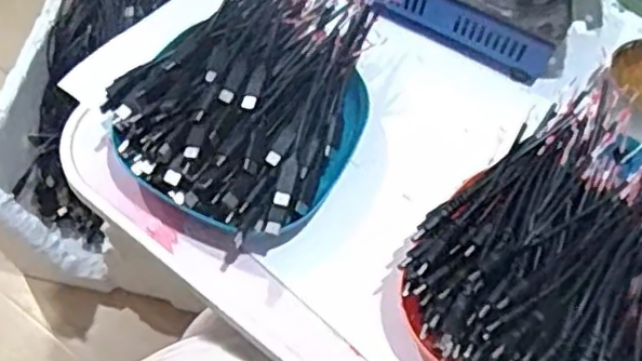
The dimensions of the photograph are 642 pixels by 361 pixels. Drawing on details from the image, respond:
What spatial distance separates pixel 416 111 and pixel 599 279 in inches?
6.19

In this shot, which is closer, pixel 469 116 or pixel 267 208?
pixel 267 208

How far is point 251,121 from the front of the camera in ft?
1.359

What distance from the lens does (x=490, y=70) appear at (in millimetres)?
510

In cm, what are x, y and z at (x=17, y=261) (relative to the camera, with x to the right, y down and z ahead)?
(-36.2, 9.6, 85.4)

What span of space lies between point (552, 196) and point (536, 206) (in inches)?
0.50

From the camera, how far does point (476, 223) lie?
39.3cm

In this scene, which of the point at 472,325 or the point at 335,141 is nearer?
the point at 472,325

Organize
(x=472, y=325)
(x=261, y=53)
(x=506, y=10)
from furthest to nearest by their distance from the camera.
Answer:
(x=506, y=10) > (x=261, y=53) > (x=472, y=325)

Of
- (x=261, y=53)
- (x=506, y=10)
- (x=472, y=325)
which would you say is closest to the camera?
(x=472, y=325)

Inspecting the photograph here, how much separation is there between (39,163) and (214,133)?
53.8 cm

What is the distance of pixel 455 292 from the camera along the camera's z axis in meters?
0.371

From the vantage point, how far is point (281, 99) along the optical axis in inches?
16.85

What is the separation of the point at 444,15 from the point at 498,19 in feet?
0.110

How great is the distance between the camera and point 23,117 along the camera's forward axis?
0.820 metres

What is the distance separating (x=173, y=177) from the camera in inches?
15.66

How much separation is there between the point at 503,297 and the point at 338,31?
188mm

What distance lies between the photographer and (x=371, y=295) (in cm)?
42.2

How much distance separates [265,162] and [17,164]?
0.515 meters

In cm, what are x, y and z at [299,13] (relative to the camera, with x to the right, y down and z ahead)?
(-1.3, -10.3, 45.5)

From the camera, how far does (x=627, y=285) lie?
1.301ft

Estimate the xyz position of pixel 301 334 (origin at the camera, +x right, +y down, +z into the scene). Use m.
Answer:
(-0.011, 0.084, 0.405)

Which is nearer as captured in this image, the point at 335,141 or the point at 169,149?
the point at 169,149
